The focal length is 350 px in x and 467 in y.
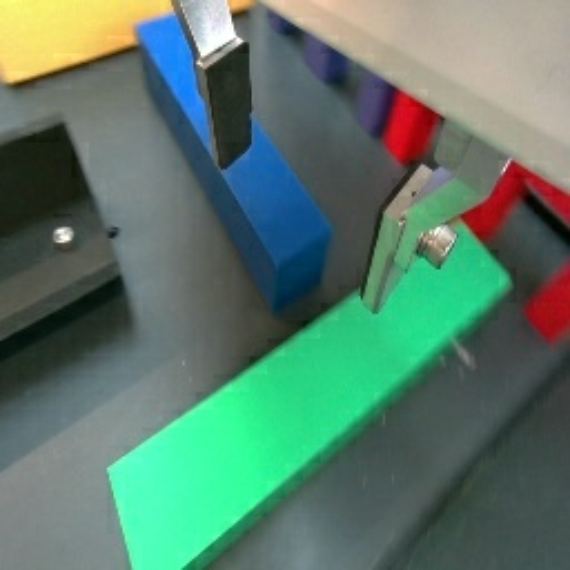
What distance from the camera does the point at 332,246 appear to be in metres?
0.231

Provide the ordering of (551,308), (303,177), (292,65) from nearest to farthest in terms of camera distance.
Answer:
(551,308)
(303,177)
(292,65)

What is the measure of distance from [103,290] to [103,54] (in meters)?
0.190

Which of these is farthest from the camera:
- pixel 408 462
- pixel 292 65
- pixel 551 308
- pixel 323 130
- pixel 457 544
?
pixel 292 65

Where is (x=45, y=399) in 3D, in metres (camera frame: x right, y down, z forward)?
(-0.118, 0.044, 0.174)

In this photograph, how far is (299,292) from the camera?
0.207 m

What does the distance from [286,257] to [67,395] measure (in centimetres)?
12.4

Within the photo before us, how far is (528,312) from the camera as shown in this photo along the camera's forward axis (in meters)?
0.215

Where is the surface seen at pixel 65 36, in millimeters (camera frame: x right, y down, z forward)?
(-172, -150, 278)

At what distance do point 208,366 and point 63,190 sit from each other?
0.411 feet

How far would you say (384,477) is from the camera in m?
0.170

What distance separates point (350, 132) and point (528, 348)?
6.72 inches

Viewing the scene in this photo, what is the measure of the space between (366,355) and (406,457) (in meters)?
0.052

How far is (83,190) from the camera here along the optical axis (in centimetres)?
22.2

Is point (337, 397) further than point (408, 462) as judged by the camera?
No

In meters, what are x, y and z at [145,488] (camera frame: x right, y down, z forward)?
(-0.049, 0.056, 0.127)

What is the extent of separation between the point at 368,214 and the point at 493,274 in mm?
87

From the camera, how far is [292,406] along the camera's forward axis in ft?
0.474

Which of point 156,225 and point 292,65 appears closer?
point 156,225

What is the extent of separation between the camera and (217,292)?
0.686 feet

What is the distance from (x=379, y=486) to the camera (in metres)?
0.168

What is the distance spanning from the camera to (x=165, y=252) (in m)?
0.218
